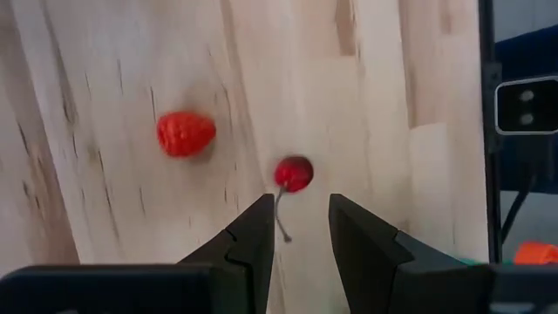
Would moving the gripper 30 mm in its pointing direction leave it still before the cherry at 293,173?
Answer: Yes
